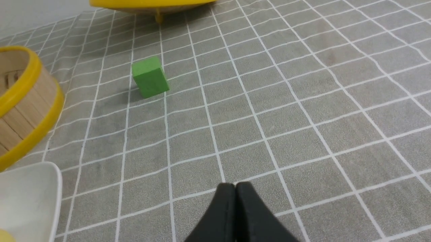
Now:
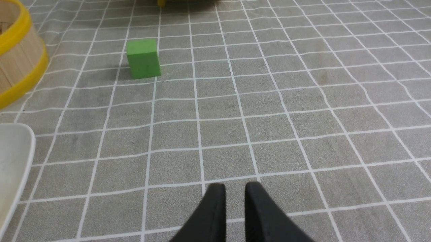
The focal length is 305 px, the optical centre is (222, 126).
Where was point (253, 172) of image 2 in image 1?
[273, 168]
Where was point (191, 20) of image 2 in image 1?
[190, 29]
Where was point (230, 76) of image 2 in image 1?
[236, 76]
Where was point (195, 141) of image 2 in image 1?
[211, 147]
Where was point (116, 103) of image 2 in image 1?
[131, 124]
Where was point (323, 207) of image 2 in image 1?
[350, 190]
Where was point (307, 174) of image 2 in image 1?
[328, 160]
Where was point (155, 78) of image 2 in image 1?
[164, 93]
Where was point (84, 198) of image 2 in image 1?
[115, 221]
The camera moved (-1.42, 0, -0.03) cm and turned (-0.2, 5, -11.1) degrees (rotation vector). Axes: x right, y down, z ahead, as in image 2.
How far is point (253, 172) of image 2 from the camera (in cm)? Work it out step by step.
In image 1: (273, 168)
Lens distortion: small
Without the rotation = (273, 168) rotated by (0.2, -5, 11.1) degrees = (237, 173)
Parallax in x = 237 - 253 = -16 px
Pixels from centre = 237 - 222 = 15 px
Depth = (focal length * move right - pixels from centre * move ahead) / parallax = (305 * (-1.42) - 15 * (-0.03)) / (-16) = (-433.1 - (-0.45)) / (-16) = -432.65 / (-16) = 27.0 cm
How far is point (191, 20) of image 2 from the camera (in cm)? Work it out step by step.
In image 1: (190, 29)
Lens distortion: small
Without the rotation = (190, 29) rotated by (0.2, -5, 11.1) degrees = (183, 20)
Parallax in x = 183 - 191 = -8 px, too small to triangulate
Estimated depth: about 51.2 cm
